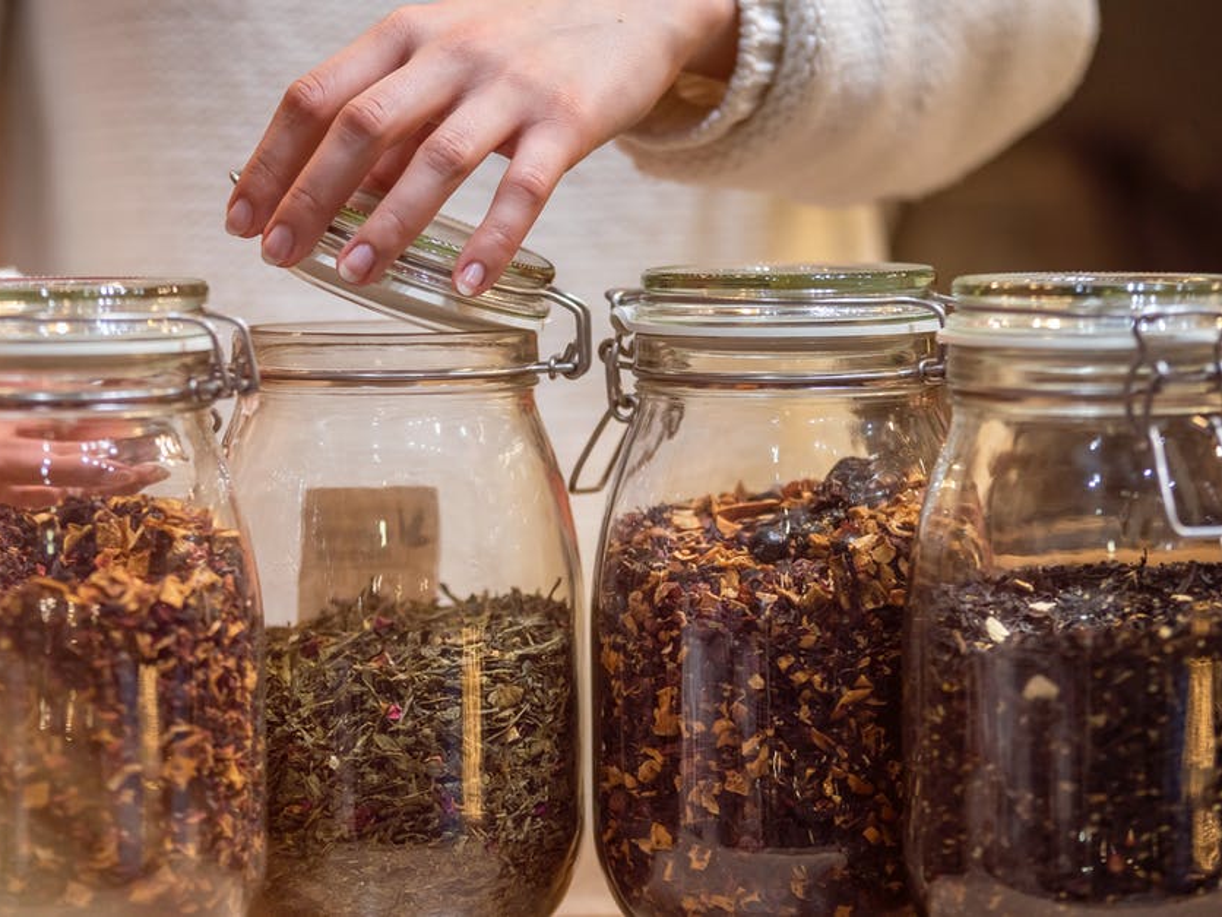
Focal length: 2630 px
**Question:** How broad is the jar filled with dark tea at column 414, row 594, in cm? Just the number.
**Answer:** 9.5

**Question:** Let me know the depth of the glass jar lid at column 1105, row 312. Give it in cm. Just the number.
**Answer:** 74.1

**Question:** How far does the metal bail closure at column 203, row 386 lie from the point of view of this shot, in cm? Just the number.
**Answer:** 77.7

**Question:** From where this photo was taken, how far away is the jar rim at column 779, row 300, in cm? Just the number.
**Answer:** 80.2

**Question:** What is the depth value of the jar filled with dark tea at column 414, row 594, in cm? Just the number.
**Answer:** 82.1

